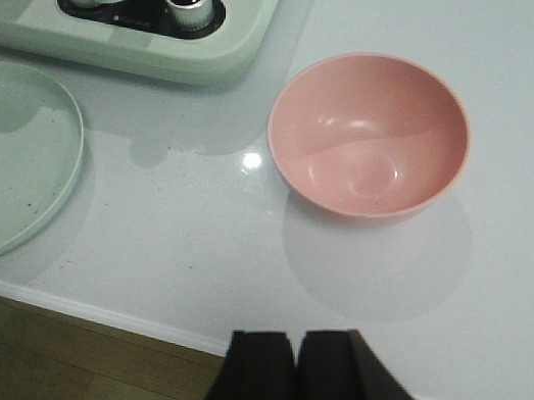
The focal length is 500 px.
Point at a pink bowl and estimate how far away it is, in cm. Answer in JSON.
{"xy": [368, 133], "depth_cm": 38.7}
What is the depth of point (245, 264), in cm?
35.8
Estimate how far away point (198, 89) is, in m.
0.428
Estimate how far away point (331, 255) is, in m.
0.360
